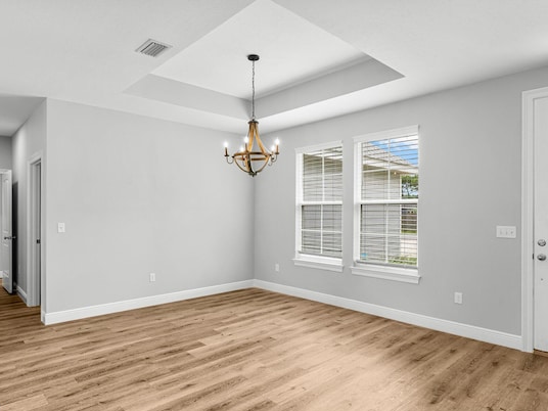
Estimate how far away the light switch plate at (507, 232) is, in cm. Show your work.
Edges: (495, 232), (516, 232)
Real size ≈ 21.4 cm
Size in the image = 516 - 495 = 21 px
Focal length ≈ 360 px
Distance from the camera = focal length * real size / size in the image = 360 * 21.4 / 21 = 366.9 cm
